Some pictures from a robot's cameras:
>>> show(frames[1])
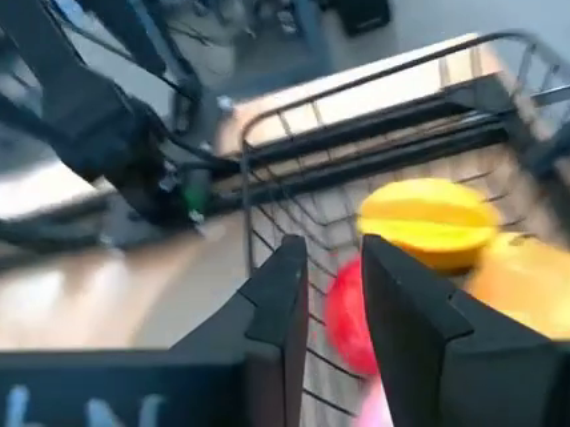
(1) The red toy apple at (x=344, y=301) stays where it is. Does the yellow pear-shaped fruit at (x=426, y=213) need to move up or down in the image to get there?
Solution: down
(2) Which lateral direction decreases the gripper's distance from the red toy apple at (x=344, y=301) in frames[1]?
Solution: right
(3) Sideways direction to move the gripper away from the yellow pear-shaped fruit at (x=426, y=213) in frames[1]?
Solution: left
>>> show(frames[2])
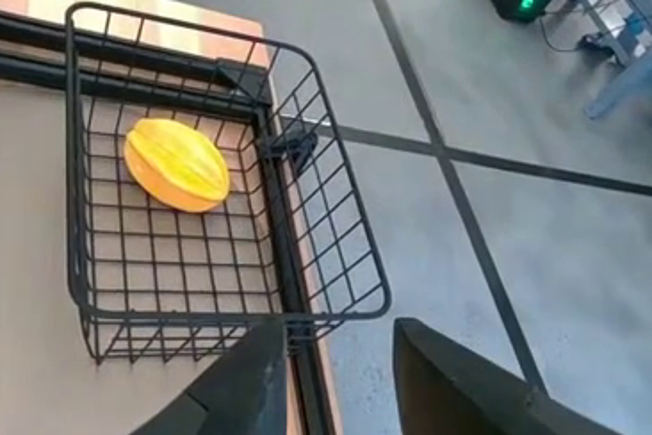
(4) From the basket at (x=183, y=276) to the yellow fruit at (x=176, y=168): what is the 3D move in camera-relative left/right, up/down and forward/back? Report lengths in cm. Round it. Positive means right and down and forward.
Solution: (-1, -10, 0)
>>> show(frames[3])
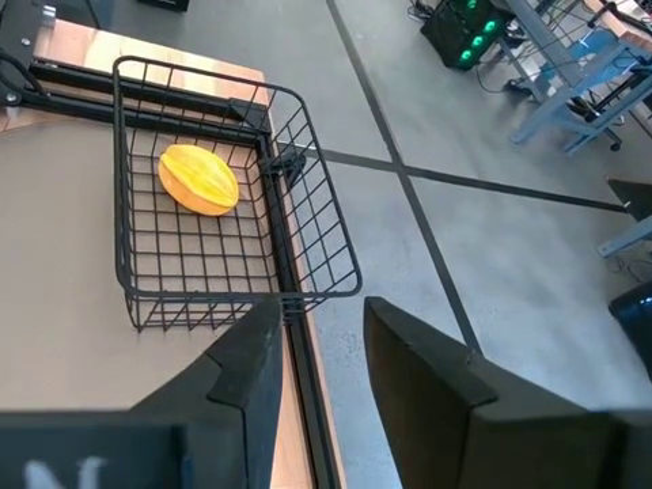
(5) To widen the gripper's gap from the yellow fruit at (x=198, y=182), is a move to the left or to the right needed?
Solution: right
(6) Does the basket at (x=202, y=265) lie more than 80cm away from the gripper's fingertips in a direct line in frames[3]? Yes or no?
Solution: no
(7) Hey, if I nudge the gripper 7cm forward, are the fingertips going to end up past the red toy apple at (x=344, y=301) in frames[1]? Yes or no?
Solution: no
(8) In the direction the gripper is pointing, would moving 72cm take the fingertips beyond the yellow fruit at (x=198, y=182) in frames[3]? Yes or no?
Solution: yes
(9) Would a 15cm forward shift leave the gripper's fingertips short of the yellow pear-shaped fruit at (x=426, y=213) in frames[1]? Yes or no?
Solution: yes
